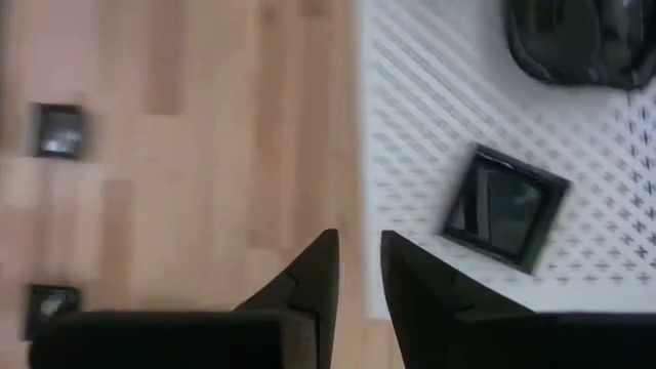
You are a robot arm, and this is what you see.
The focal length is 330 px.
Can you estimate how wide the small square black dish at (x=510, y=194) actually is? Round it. roughly 6 centimeters
